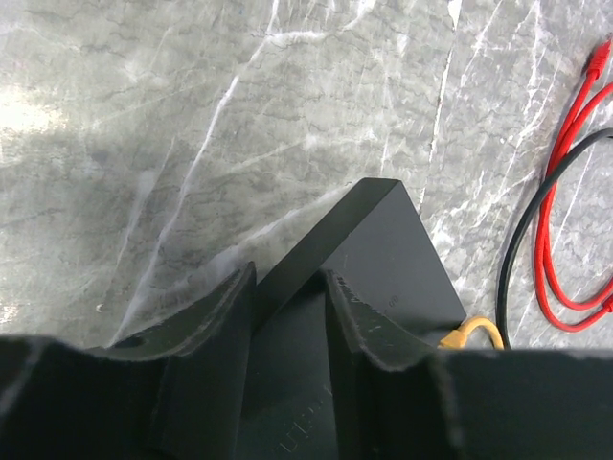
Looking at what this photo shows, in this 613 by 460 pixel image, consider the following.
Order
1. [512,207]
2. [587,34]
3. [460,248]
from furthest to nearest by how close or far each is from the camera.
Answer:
[587,34] → [512,207] → [460,248]

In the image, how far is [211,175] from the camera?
0.479 ft

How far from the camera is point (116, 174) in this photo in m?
0.13

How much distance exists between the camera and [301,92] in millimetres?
162

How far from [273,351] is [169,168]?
80 millimetres

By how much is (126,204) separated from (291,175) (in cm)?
6.8

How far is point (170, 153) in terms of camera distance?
13.6 centimetres

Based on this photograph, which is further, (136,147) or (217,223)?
(217,223)

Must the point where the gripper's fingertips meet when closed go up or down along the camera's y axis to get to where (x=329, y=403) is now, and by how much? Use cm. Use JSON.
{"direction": "down", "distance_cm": 5.9}

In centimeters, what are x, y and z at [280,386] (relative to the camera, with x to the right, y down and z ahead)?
(-1.0, 6.2, 15.1)

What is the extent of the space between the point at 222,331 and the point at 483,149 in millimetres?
214

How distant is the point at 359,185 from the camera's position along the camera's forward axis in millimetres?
184

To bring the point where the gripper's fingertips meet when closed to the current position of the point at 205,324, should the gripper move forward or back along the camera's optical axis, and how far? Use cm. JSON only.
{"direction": "back", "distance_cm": 6.1}

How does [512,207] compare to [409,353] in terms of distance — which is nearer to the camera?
[409,353]

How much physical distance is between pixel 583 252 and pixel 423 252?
259 mm

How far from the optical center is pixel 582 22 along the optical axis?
28.6cm

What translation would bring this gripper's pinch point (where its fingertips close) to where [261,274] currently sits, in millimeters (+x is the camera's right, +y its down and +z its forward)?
(-13, 1, 16)

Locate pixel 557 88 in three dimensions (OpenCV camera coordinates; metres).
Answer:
(0.191, -0.109, 0.281)

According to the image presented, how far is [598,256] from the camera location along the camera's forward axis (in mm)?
372

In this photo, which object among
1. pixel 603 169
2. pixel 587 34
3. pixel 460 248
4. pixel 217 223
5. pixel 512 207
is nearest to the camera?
pixel 217 223

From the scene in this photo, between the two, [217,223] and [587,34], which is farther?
[587,34]

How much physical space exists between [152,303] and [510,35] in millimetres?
263

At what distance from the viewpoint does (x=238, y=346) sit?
0.12 meters

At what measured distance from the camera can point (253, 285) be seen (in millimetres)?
148

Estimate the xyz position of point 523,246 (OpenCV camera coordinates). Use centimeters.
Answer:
(16.8, 1.1, 28.6)

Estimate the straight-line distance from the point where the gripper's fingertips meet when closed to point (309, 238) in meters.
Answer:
0.03

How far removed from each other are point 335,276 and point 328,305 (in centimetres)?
1.1
